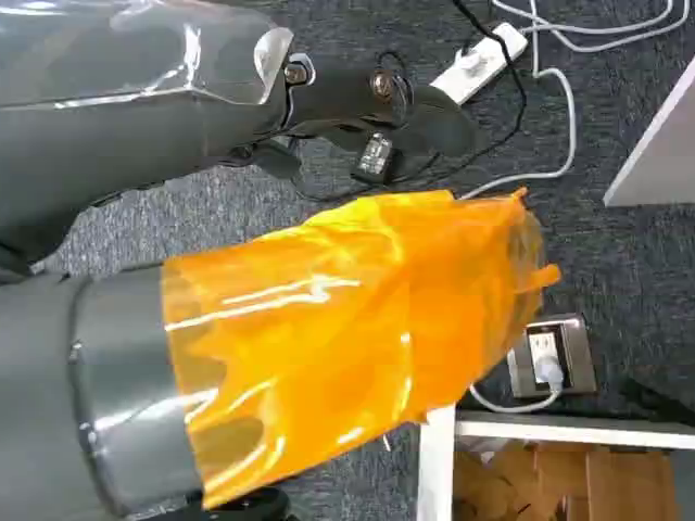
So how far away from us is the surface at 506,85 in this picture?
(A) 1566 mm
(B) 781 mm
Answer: (B)
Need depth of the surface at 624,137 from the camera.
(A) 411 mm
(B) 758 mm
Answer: (B)
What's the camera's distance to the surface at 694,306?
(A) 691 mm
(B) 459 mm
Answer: (A)
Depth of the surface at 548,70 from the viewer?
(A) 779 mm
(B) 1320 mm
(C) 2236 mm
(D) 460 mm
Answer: (A)
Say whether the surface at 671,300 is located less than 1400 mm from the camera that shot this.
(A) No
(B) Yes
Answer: (B)
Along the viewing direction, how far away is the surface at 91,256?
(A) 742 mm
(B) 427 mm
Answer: (A)
